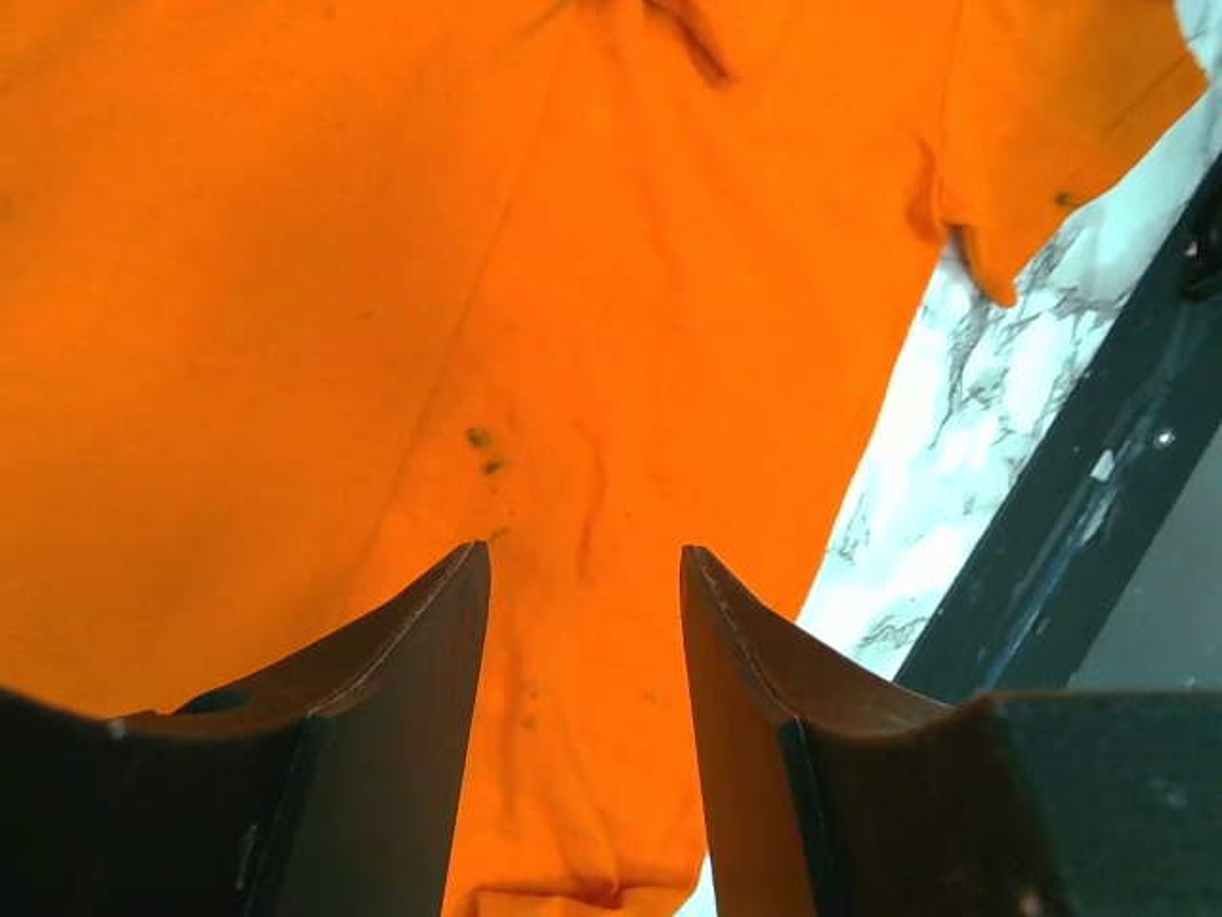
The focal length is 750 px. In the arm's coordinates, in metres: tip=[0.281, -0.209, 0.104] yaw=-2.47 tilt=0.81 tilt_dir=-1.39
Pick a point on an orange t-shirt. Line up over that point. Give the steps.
Orange t-shirt: pixel (379, 281)
Where the gripper would land: (468, 484)
Gap right in the picture ≈ -0.023 m
Gap up in the picture ≈ 0.058 m
Picture right, in the arm's axes = (cos(yaw), sin(yaw)) = (cos(-2.47), sin(-2.47)) = (-0.783, -0.622)
Picture up, in the arm's axes = (-sin(yaw), cos(yaw)) = (0.622, -0.783)
Move = gap right × picture right + gap up × picture up = -0.023 × (-0.783, -0.622) + 0.058 × (0.622, -0.783) = (0.054, -0.031) m
Goal = tip + move = (0.281, -0.209) + (0.054, -0.031) = (0.335, -0.240) m
Distance to move = √(0.054² + (-0.031)²) = 0.062 m
Lined up before the move (within 0.02 m)? 0.062 ≥ 0.02, so no
